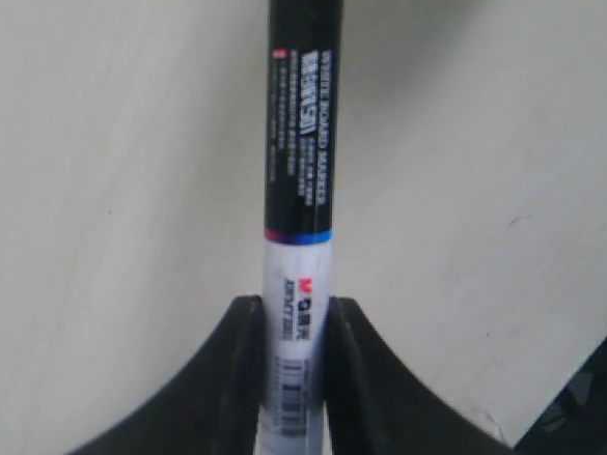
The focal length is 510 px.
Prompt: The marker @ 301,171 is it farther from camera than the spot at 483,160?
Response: no

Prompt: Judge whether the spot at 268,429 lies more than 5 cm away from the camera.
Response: yes

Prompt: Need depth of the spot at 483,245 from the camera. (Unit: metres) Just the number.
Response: 0.183

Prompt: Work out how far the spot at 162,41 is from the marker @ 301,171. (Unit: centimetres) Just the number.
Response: 7.1

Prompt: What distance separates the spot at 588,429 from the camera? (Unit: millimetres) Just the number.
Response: 234

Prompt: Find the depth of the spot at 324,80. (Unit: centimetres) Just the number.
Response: 8.9

